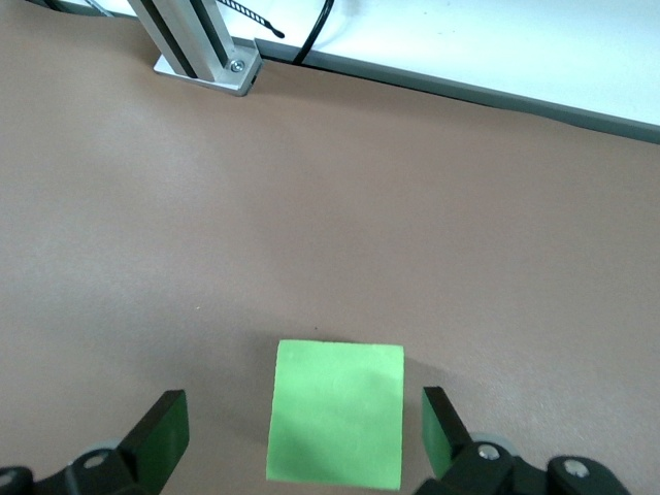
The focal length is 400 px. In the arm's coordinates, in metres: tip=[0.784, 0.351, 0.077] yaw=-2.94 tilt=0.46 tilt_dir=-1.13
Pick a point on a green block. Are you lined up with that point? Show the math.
Green block: at (336, 426)
Spot straight below the gripper: (311, 393)
Gap right in the image ≈ 0.011 m
Gap up in the image ≈ -0.013 m
Image right, in the arm's axes = (cos(yaw), sin(yaw)) = (cos(-2.94), sin(-2.94)) = (-0.980, -0.200)
Image up, in the arm's axes = (-sin(yaw), cos(yaw)) = (0.200, -0.980)
Move = gap right × image right + gap up × image up = 0.011 × (-0.980, -0.200) + (-0.013) × (0.200, -0.980) = (-0.013, 0.011) m
Target = tip + move = (0.784, 0.351) + (-0.013, 0.011) = (0.771, 0.362) m
Distance to move = √((-0.013)² + 0.011²) = 0.017 m
Lined up (within 0.02 m)? 0.017 < 0.02, so yes
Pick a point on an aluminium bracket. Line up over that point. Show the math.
Aluminium bracket: at (202, 52)
Spot straight below the gripper: (311, 393)
Gap right in the image ≈ -0.086 m
Gap up in the image ≈ 0.232 m
Image right, in the arm's axes = (cos(yaw), sin(yaw)) = (cos(-2.94), sin(-2.94)) = (-0.980, -0.200)
Image up, in the arm's axes = (-sin(yaw), cos(yaw)) = (0.200, -0.980)
Move = gap right × image right + gap up × image up = -0.086 × (-0.980, -0.200) + 0.232 × (0.200, -0.980) = (0.131, -0.210) m
Target = tip + move = (0.784, 0.351) + (0.131, -0.210) = (0.915, 0.141) m
Distance to move = √(0.131² + (-0.210)²) = 0.248 m
Lined up before the move (within 0.02 m)? 0.248 ≥ 0.02, so no
